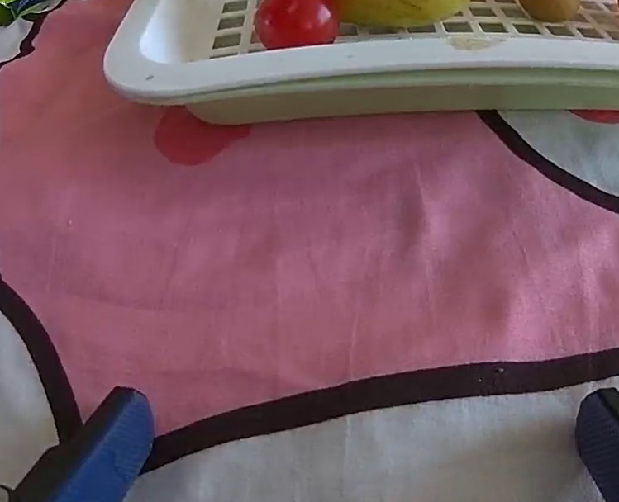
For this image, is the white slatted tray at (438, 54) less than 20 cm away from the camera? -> yes
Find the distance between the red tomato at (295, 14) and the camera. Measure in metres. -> 0.159 m
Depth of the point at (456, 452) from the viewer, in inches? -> 4.1 in
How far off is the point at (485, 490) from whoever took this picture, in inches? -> 3.8 in
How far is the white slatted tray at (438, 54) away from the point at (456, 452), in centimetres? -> 10.4 cm
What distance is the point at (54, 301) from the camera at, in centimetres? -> 13.7 cm
